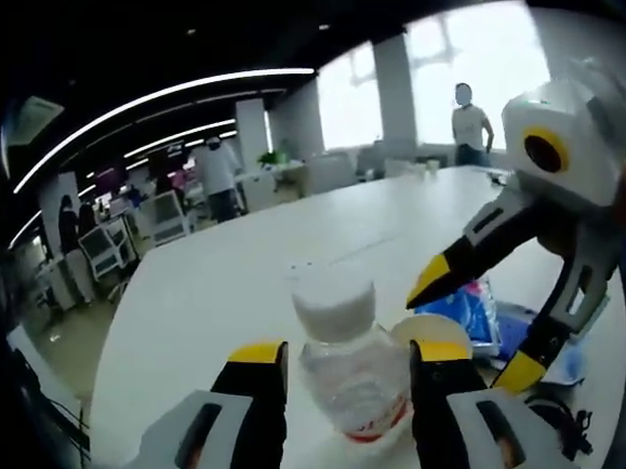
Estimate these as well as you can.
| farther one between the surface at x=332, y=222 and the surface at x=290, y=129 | The surface at x=290, y=129. |
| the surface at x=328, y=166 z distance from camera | 2.1 m. |
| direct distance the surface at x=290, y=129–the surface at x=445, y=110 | 4.0 m. |
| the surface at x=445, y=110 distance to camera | 2.0 m. |
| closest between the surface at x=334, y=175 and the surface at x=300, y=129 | The surface at x=334, y=175. |
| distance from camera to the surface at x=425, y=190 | 0.9 m. |
